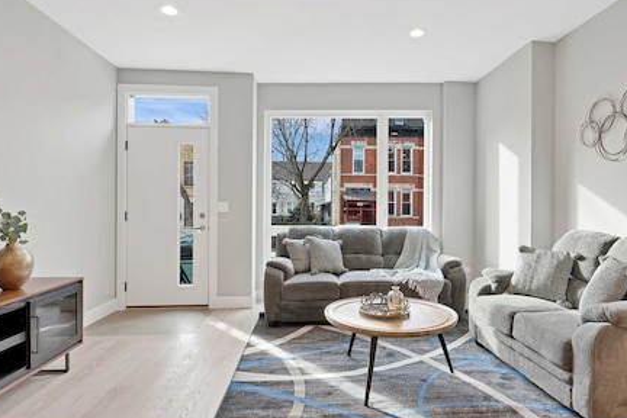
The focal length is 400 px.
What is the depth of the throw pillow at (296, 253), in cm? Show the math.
Opposite edges: (294, 239), (304, 273)
True size: about 37.9 cm
Apparent size = sqrt((304 - 294)^2 + (273 - 239)^2) = 35 px
Distance = focal length * true size / apparent size = 400 * 37.9 / 35 = 433.1 cm
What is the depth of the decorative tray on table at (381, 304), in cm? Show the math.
Opposite edges: (359, 304), (409, 309)
True size: about 33.7 cm
Apparent size = sqrt((409 - 359)^2 + (309 - 304)^2) = 50 px
Distance = focal length * true size / apparent size = 400 * 33.7 / 50 = 269.6 cm
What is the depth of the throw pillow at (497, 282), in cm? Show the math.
Opposite edges: (481, 275), (513, 275)
True size: about 25.4 cm
Apparent size = 513 - 481 = 32 px
Distance = focal length * true size / apparent size = 400 * 25.4 / 32 = 317.5 cm
